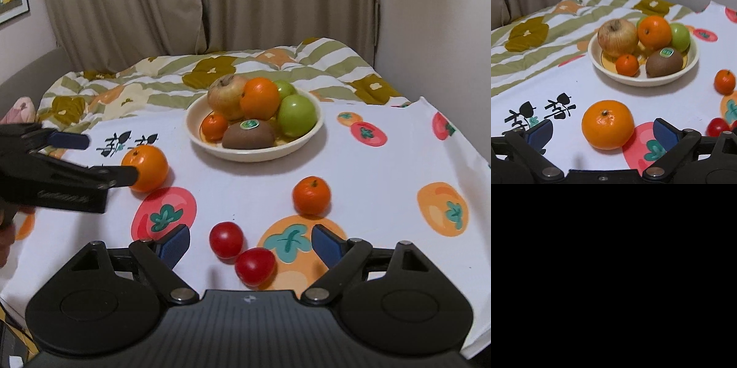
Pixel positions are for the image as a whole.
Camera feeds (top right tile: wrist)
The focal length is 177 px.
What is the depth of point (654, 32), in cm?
26.1
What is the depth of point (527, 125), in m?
0.25
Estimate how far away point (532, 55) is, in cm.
72.8
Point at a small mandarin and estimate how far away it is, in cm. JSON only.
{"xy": [724, 82], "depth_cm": 22.3}
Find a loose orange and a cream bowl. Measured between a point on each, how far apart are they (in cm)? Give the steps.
Loose orange: pixel (607, 124), depth: about 18.5 cm
Cream bowl: pixel (643, 80), depth: about 23.5 cm
Difference across the image: about 6.9 cm
Depth difference = 23.5 - 18.5 = 5.0 cm
Distance = sqrt(difference across the image^2 + depth difference^2) = sqrt(6.9^2 + 5.0^2) = 8.5 cm
